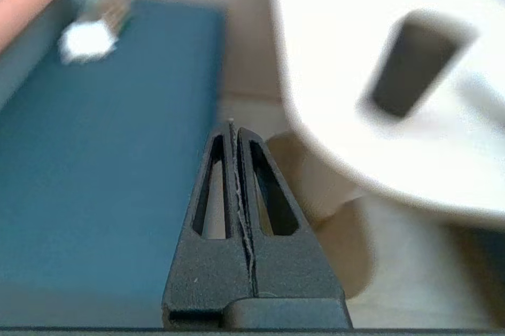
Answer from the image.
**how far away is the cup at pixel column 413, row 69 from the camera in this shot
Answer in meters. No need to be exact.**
About 0.41 meters from the camera.

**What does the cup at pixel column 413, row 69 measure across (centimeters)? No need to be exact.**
It's about 6 centimeters across.

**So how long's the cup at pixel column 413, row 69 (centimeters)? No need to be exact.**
That's around 12 centimeters.

